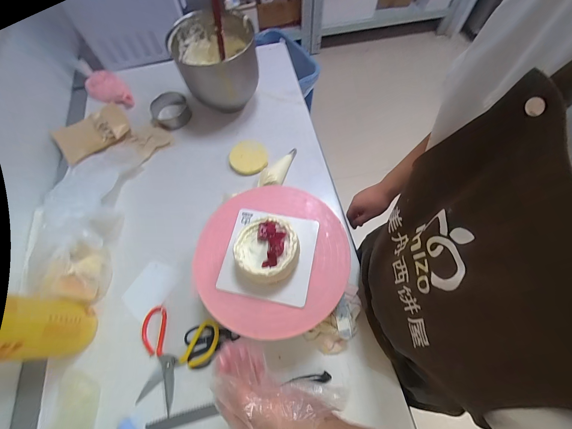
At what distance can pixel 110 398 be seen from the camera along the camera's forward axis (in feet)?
1.735

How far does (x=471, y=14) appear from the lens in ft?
6.613

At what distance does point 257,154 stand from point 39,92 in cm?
99.8

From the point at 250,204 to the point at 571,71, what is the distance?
17.94 inches

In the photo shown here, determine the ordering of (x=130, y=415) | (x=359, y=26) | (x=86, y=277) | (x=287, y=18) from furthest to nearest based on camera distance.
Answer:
1. (x=359, y=26)
2. (x=287, y=18)
3. (x=86, y=277)
4. (x=130, y=415)

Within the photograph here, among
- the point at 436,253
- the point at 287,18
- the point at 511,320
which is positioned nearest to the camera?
the point at 511,320

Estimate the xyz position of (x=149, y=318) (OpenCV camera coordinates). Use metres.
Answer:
(-0.305, 0.232, 0.572)

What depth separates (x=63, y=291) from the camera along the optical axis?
0.558m

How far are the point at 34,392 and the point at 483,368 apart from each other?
0.846 m

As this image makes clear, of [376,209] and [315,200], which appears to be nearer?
[315,200]

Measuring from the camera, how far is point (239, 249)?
17.11 inches

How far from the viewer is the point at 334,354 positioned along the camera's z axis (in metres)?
0.538

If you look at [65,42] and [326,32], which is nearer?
[65,42]

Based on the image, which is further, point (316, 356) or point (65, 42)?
point (65, 42)

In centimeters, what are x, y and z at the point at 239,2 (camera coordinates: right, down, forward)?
(-26.6, -121.9, 147.1)

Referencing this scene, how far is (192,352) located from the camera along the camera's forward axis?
545mm

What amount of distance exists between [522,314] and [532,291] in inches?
0.73

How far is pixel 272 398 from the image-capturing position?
0.864 feet

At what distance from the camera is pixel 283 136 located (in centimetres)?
81.4

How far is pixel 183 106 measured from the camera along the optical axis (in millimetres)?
815

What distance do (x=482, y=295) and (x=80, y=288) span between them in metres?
0.737

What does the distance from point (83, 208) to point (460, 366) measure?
0.756 metres

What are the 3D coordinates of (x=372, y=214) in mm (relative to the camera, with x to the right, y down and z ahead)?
(213, 0, 630)
